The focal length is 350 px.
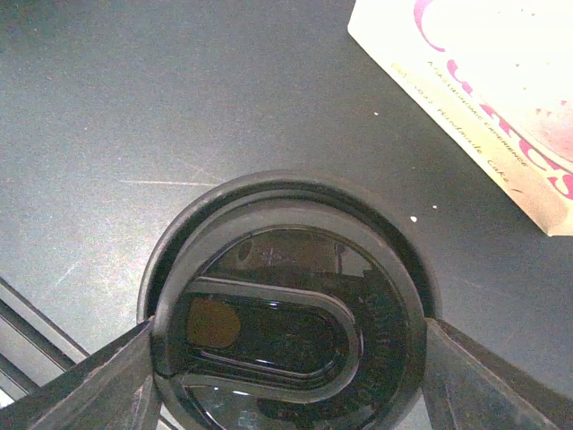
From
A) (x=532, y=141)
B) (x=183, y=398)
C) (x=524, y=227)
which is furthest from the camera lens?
(x=524, y=227)

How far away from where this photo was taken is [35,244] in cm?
25.3

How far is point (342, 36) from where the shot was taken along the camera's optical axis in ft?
0.829

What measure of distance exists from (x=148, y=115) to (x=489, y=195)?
0.831ft

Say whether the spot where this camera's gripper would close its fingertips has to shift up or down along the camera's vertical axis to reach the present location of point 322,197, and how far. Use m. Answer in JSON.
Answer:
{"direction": "up", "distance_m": 0.038}

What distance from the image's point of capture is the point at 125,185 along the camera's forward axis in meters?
0.253

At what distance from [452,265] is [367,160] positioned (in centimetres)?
9.7

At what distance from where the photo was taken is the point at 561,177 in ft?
0.586

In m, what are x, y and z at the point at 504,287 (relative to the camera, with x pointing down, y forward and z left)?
(0.051, 0.249, -0.159)

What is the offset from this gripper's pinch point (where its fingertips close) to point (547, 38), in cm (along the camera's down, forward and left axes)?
(-10.1, 3.8, -9.9)

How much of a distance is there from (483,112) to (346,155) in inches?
3.50

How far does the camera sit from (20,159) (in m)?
0.254

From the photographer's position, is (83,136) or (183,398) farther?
(83,136)

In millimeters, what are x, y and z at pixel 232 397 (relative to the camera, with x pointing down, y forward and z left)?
(47, 91, 13)

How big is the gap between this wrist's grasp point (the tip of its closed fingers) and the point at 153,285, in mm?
42

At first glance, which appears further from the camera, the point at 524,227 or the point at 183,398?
the point at 524,227

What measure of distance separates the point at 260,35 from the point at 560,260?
0.884ft

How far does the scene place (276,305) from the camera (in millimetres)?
89

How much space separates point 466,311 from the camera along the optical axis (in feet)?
0.816

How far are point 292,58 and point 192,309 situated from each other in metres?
0.216

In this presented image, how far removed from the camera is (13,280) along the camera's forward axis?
0.830 feet

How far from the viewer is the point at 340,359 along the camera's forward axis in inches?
3.59

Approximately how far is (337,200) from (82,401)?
74 mm

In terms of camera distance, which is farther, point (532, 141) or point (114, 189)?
point (114, 189)

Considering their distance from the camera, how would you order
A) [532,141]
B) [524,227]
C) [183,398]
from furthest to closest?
[524,227], [532,141], [183,398]

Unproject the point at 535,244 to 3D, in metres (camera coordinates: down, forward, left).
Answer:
(0.020, 0.249, -0.182)

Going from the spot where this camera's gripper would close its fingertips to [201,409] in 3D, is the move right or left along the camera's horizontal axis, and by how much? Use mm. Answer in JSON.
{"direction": "left", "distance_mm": 24}
